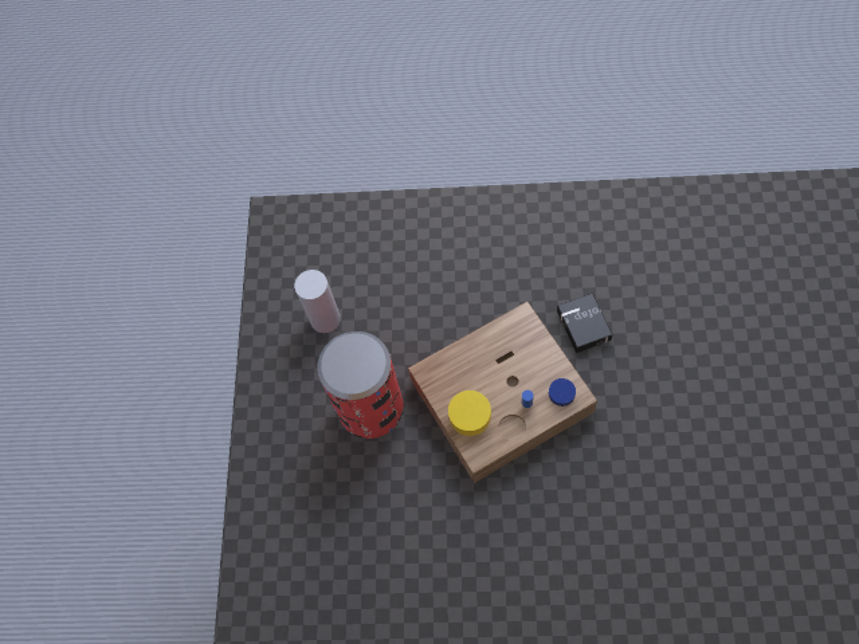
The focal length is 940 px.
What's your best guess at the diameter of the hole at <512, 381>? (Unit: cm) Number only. 1.2
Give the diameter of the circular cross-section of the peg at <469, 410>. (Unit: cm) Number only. 4.0
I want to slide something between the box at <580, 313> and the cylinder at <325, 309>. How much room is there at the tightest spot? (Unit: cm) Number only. 22.6
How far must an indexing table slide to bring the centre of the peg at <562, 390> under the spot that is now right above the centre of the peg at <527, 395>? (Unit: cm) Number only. 3.4
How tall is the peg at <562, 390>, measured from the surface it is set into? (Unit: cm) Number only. 0.8
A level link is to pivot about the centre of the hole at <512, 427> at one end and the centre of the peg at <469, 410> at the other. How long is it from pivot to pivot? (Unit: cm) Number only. 4.2
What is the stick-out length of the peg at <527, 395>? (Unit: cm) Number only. 2.0
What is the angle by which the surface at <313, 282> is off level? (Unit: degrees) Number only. 0
